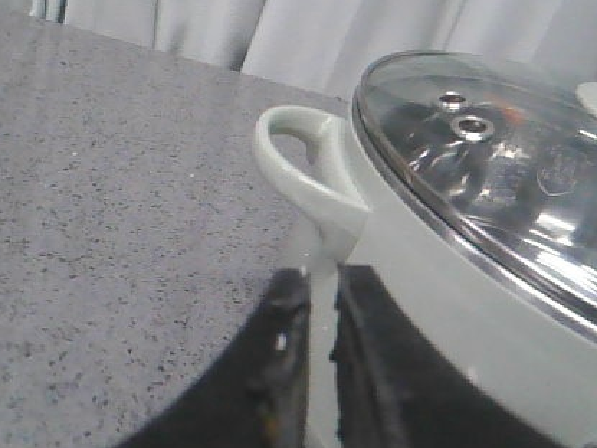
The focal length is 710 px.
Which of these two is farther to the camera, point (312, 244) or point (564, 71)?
point (564, 71)

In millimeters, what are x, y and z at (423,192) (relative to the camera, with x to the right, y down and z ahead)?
(42, -11, 236)

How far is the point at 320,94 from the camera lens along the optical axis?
65.6 centimetres

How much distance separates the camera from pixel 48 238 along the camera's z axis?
38.3 cm

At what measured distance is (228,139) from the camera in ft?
1.76

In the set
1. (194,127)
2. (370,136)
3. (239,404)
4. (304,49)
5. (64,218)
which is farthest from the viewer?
(304,49)

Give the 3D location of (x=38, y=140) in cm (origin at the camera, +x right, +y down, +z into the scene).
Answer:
(-16.5, -5.3, 45.6)

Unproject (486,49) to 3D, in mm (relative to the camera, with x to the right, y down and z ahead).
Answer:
(173, -159, 633)

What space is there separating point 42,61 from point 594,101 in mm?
424

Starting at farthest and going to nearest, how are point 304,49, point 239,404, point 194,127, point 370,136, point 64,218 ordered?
point 304,49 → point 194,127 → point 64,218 → point 370,136 → point 239,404

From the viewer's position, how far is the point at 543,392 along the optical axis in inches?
8.38

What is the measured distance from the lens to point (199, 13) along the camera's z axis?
0.63 meters

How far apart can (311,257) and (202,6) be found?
0.41 metres

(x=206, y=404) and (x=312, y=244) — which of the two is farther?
(x=312, y=244)

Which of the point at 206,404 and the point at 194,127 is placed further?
the point at 194,127

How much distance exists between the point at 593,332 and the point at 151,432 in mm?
167

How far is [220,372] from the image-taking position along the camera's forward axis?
0.263ft

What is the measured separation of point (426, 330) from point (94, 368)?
0.529 feet

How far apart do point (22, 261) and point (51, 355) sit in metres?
0.06

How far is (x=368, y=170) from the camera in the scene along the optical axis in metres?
0.25

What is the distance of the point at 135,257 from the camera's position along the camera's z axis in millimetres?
392

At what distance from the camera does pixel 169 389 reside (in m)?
0.33

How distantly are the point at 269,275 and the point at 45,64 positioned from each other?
0.881 ft
